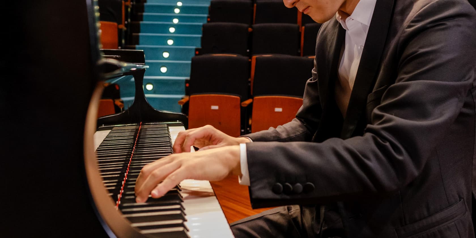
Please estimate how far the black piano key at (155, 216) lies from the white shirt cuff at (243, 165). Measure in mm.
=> approx. 151 millimetres
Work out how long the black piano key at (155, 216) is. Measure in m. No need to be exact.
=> approx. 0.09 metres
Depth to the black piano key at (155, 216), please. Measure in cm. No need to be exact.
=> approx. 80 centimetres
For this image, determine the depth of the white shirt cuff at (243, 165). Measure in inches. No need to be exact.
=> approx. 32 inches
